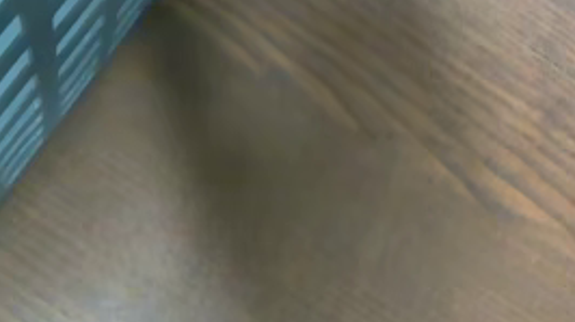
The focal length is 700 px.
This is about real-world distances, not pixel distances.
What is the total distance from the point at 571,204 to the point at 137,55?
0.841ft

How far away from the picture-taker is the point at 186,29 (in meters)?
0.379

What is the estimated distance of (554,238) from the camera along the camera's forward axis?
392mm

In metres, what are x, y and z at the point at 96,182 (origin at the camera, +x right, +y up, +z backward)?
(-0.095, -0.010, -0.351)

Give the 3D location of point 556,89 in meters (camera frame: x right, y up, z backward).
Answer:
(0.161, 0.043, -0.415)

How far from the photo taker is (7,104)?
0.211 metres

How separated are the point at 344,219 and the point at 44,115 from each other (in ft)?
0.544

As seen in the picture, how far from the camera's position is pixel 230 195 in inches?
14.27

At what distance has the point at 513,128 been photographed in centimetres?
40.4

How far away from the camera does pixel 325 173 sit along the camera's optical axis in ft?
1.231

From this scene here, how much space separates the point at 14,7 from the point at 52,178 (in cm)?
20.0

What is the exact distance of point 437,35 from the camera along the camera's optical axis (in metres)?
0.409

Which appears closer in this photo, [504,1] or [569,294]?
[569,294]

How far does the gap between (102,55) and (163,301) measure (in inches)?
4.78

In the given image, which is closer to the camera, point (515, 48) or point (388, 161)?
point (388, 161)

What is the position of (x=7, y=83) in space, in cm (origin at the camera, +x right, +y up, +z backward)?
(-7.8, 2.2, -19.5)

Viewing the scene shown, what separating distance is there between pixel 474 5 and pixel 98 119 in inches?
9.04

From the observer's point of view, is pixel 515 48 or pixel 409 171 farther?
pixel 515 48

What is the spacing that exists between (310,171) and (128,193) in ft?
0.309

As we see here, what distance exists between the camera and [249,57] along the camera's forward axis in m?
0.382

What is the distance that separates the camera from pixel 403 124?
1.283 ft
